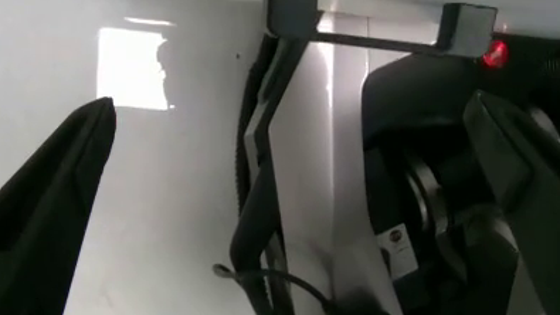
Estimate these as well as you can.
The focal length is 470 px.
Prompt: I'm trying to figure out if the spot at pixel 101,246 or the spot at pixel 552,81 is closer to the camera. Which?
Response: The spot at pixel 552,81 is closer to the camera.

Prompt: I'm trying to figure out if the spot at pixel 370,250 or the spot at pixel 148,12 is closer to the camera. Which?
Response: The spot at pixel 370,250 is closer to the camera.

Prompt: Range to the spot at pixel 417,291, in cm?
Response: I'd say 47.6 cm.

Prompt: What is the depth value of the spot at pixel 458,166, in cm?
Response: Depth: 46.0 cm.

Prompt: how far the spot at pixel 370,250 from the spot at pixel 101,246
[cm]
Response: They're about 35.3 cm apart.

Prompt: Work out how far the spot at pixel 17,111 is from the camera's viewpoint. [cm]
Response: It's 51.8 cm away.

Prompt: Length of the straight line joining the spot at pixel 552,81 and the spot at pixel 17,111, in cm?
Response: It comes to 57.8 cm.

